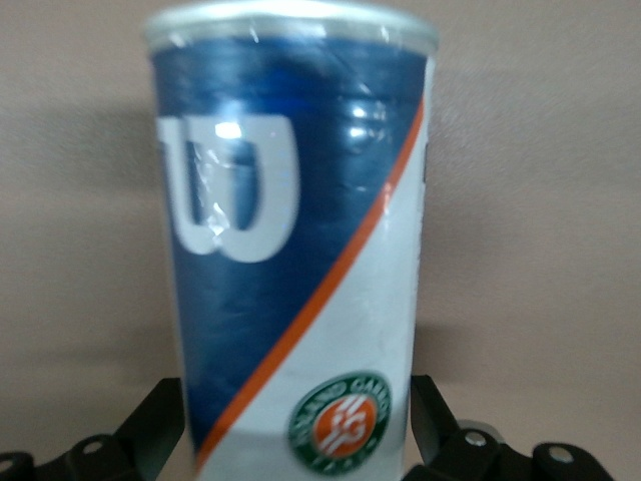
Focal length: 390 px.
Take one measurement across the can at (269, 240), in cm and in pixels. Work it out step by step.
True span ≈ 6.7 cm
Endpoints: (171, 240), (420, 240)
Span in pixels = 420 − 171 = 249 px
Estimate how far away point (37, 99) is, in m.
0.144
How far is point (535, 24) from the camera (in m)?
0.135
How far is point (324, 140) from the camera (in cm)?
8.4
